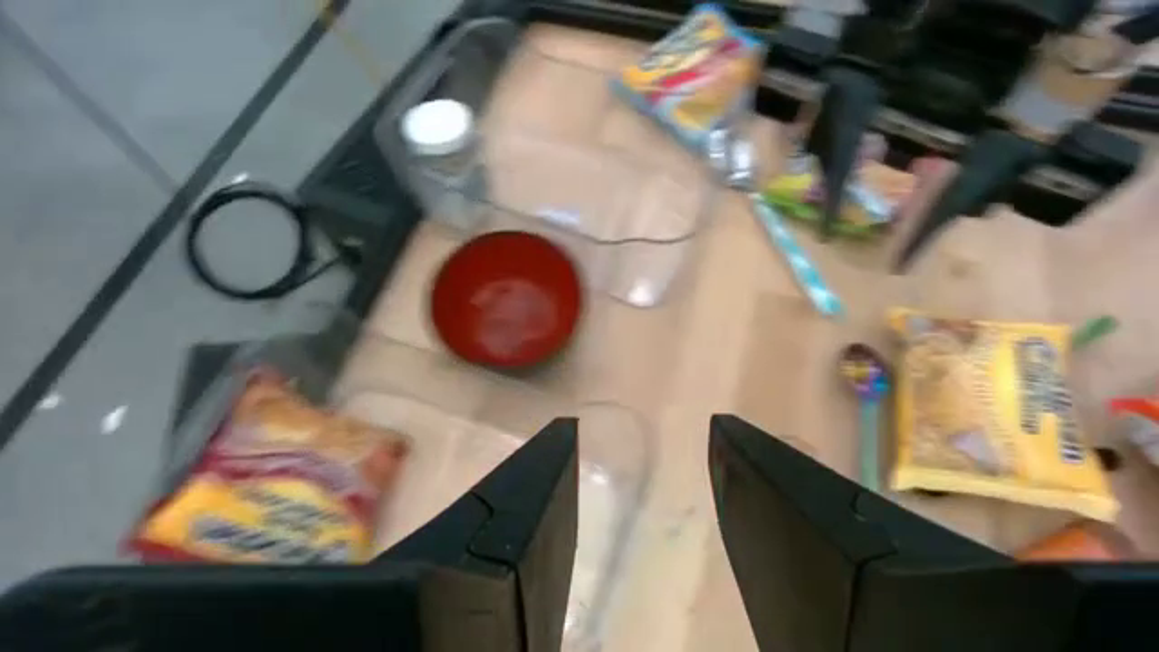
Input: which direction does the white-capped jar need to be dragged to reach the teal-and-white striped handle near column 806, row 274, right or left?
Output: right
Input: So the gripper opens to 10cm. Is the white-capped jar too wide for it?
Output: no
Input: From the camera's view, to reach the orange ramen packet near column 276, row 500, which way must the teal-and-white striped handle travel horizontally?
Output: left
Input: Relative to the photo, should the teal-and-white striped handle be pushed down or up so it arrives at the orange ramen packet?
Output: down
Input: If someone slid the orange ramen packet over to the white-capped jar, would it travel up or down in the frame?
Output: up
